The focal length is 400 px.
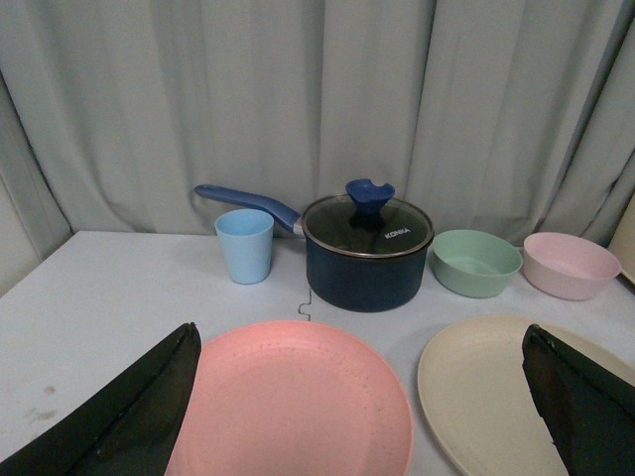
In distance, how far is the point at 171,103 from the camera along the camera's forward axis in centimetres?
50.9

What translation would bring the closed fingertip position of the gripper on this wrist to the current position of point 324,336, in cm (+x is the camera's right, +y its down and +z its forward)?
(-0.1, 8.0, 33.1)

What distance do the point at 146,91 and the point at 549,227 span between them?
61.0 cm

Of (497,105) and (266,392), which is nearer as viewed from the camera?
(266,392)

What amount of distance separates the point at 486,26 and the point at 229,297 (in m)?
0.449

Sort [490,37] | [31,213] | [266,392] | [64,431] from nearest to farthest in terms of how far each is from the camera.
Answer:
[64,431]
[266,392]
[490,37]
[31,213]

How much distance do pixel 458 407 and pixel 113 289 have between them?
0.448 metres

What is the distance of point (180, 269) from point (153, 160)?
0.521ft

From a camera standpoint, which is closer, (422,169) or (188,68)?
(188,68)

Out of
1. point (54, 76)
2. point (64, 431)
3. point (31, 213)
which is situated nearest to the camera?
point (64, 431)

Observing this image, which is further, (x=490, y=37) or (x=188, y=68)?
(x=188, y=68)

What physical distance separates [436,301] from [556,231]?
25.3 cm

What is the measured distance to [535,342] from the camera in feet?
0.307

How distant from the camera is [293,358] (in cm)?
42.5

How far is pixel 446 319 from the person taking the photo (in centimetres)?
49.2

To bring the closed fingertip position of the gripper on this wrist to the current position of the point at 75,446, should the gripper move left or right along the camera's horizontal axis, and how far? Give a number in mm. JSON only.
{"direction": "left", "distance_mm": 47}

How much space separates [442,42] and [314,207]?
0.829ft

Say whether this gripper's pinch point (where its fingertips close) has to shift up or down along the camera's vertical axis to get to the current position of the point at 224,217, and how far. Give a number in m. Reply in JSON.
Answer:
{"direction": "up", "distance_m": 0.057}

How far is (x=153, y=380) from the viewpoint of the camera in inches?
3.04

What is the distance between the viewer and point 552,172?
54.9 centimetres

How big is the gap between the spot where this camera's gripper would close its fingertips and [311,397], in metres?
0.311

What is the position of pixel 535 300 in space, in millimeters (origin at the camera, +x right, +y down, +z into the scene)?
(292, 77, 528)

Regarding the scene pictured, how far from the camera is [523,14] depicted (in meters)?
0.451

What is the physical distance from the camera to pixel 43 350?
17.25 inches

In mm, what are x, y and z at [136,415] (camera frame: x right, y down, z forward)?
(-33, 31, 72)

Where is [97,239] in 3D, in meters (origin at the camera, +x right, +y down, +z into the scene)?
(-0.353, -0.007, 0.632)

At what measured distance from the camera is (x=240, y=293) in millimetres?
530
